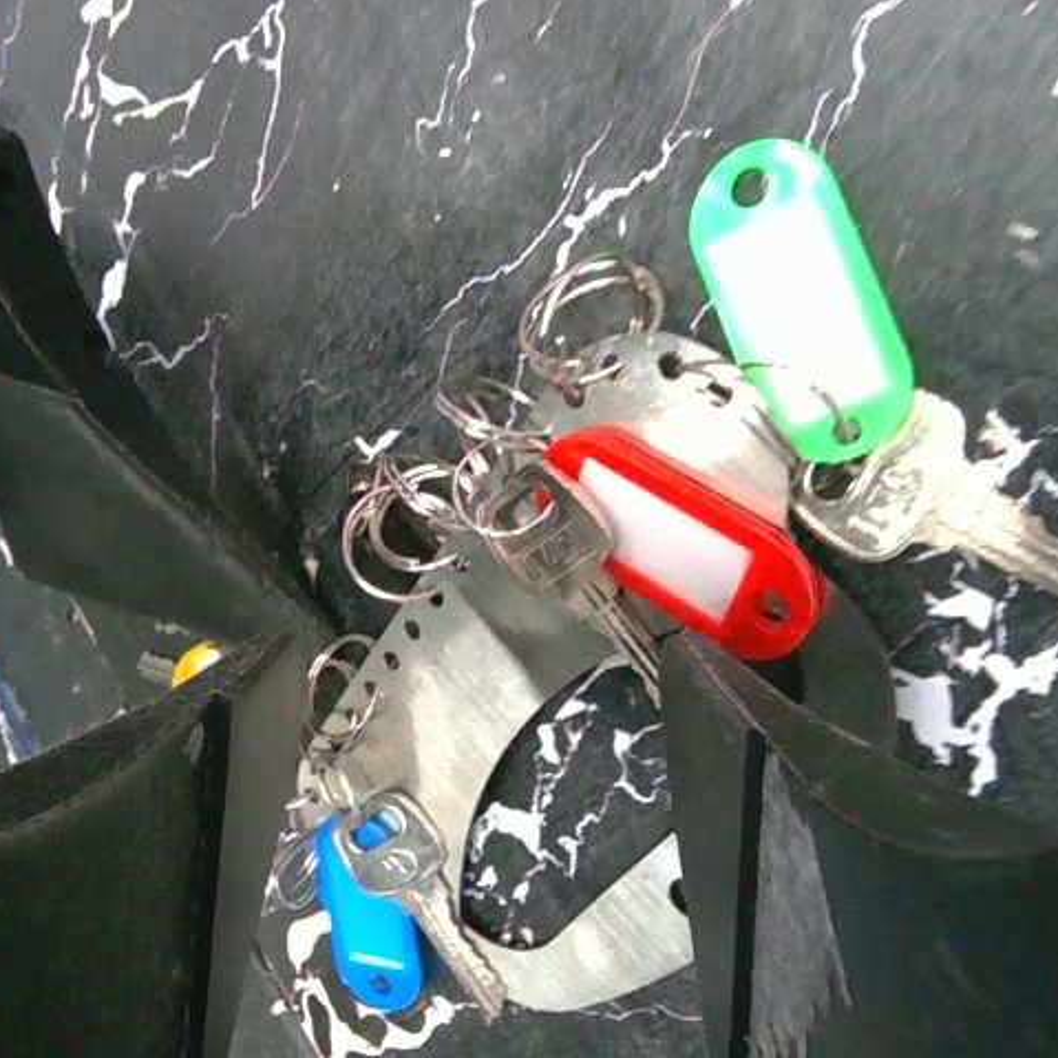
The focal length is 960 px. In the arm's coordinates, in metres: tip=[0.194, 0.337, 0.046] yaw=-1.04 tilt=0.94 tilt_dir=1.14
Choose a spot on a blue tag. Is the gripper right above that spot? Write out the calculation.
Blue tag: at (372, 926)
Going straight down, the gripper lands at: (568, 620)
Error right in the image ~ -0.052 m
Error up in the image ~ -0.076 m
Image right, in the arm's axes = (cos(yaw), sin(yaw)) = (cos(-1.04), sin(-1.04)) = (0.506, -0.862)
Image up, in the arm's axes = (-sin(yaw), cos(yaw)) = (0.862, 0.506)
Move = error right * image right + error up * image up = -0.052 * (0.506, -0.862) + (-0.076) * (0.862, 0.506) = (-0.092, 0.006) m
New position = tip + move = (0.194, 0.337) + (-0.092, 0.006) = (0.102, 0.343) m
Distance to move = sqrt((-0.092)**2 + 0.006**2) = 0.092 m
Lined up (within 0.02 m)? 0.092 >= 0.02, so no
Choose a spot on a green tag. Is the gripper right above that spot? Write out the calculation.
Green tag: at (783, 261)
Going straight down, the gripper lands at: (568, 620)
Error right in the image ~ 0.038 m
Error up in the image ~ 0.057 m
Image right, in the arm's axes = (cos(yaw), sin(yaw)) = (cos(-1.04), sin(-1.04)) = (0.506, -0.862)
Image up, in the arm's axes = (-sin(yaw), cos(yaw)) = (0.862, 0.506)
Move = error right * image right + error up * image up = 0.038 * (0.506, -0.862) + 0.057 * (0.862, 0.506) = (0.068, -0.004) m
New position = tip + move = (0.194, 0.337) + (0.068, -0.004) = (0.262, 0.333) m
Distance to move = sqrt(0.068**2 + (-0.004)**2) = 0.068 m
Lined up (within 0.02 m)? 0.068 >= 0.02, so no
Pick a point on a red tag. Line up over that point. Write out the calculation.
Red tag: at (716, 566)
Going straight down, the gripper lands at: (568, 620)
Error right in the image ~ 0.031 m
Error up in the image ~ 0.013 m
Image right, in the arm's axes = (cos(yaw), sin(yaw)) = (cos(-1.04), sin(-1.04)) = (0.506, -0.862)
Image up, in the arm's axes = (-sin(yaw), cos(yaw)) = (0.862, 0.506)
Move = error right * image right + error up * image up = 0.031 * (0.506, -0.862) + 0.013 * (0.862, 0.506) = (0.027, -0.020) m
New position = tip + move = (0.194, 0.337) + (0.027, -0.020) = (0.221, 0.317) m
Distance to move = sqrt(0.027**2 + (-0.020)**2) = 0.034 m
Lined up already (within 0.02 m)? 0.034 >= 0.02, so no
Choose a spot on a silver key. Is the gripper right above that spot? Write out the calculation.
Silver key: at (926, 500)
Going straight down, the gripper lands at: (568, 620)
Error right in the image ~ 0.058 m
Error up in the image ~ 0.024 m
Image right, in the arm's axes = (cos(yaw), sin(yaw)) = (cos(-1.04), sin(-1.04)) = (0.506, -0.862)
Image up, in the arm's axes = (-sin(yaw), cos(yaw)) = (0.862, 0.506)
Move = error right * image right + error up * image up = 0.058 * (0.506, -0.862) + 0.024 * (0.862, 0.506) = (0.050, -0.038) m
New position = tip + move = (0.194, 0.337) + (0.050, -0.038) = (0.244, 0.299) m
Distance to move = sqrt(0.050**2 + (-0.038)**2) = 0.063 m
Lined up (within 0.02 m)? 0.063 >= 0.02, so no
